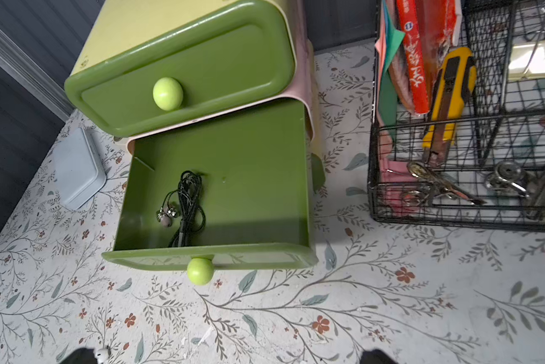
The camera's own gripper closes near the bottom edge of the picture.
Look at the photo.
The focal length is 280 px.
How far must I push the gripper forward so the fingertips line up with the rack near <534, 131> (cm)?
Still 22.0 cm.

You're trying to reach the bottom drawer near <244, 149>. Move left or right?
Right, judging by the image.

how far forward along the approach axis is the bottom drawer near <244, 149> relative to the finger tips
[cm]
It's 24.0 cm.

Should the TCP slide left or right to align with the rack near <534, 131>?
Right, as far as I can tell.

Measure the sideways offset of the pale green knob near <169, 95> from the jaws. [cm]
From here, 5.0 cm to the left.

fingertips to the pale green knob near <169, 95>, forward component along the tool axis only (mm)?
Around 165 mm to go.

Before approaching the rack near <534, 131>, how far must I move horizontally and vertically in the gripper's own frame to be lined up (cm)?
Move the gripper 30.0 cm to the right and 2.2 cm up.

